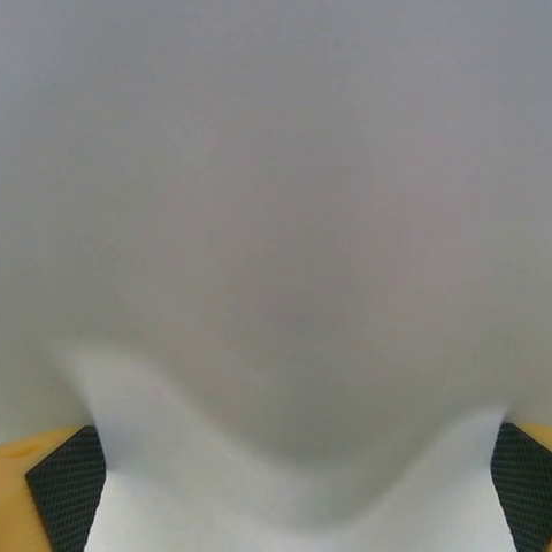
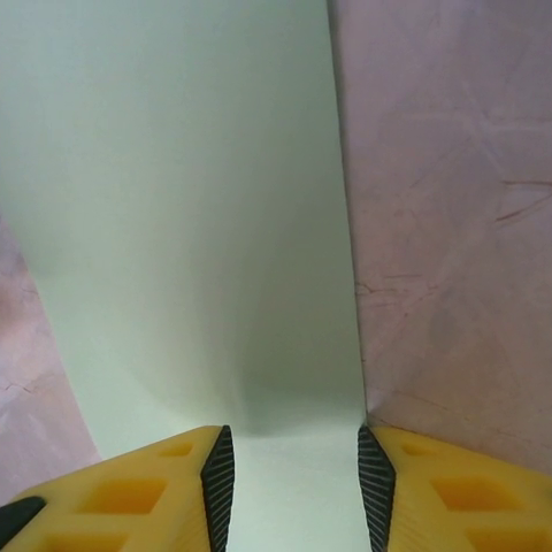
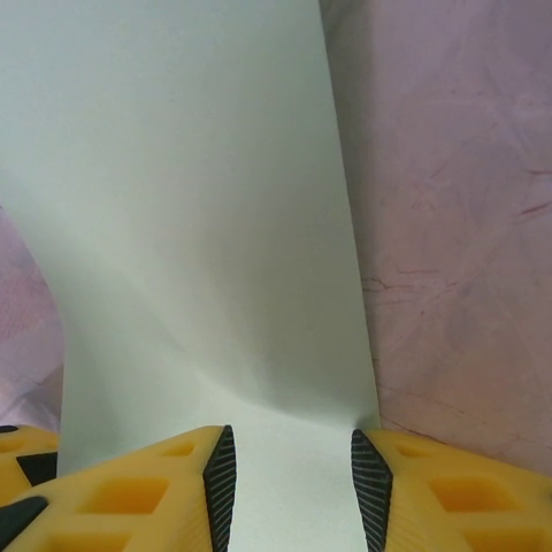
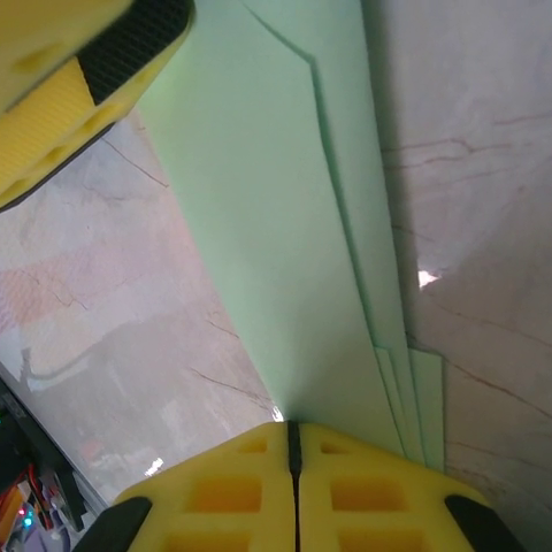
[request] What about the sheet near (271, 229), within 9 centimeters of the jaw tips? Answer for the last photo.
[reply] yes
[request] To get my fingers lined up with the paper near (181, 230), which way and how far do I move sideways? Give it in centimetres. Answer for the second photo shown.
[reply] left 2.3 centimeters
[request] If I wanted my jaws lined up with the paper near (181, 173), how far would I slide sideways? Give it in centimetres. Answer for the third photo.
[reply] left 2.1 centimeters
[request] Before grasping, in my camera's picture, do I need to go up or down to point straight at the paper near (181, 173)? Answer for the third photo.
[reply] up
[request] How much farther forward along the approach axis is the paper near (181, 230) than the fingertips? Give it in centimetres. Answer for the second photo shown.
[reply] 1.7 centimeters
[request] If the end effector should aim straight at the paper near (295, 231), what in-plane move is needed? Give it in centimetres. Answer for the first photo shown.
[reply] left 0.1 centimeters and up 4.7 centimeters
